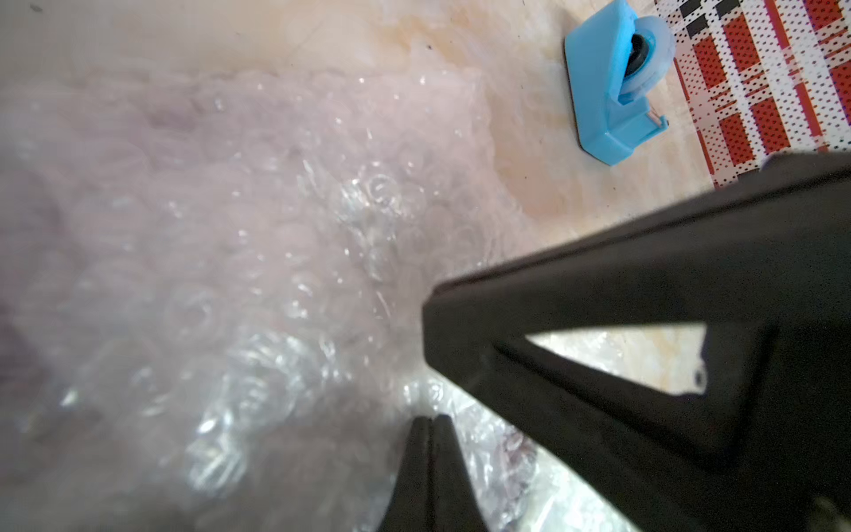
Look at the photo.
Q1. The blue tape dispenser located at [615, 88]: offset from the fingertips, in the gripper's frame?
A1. 133 mm to the right, 96 mm up, 177 mm forward

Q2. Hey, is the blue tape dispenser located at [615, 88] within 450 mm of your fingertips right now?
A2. yes

